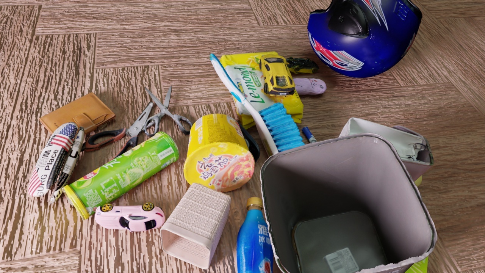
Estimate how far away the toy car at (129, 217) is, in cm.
62.3
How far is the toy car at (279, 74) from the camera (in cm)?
83.5
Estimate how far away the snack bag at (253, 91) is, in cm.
87.3
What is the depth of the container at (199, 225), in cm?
61.4
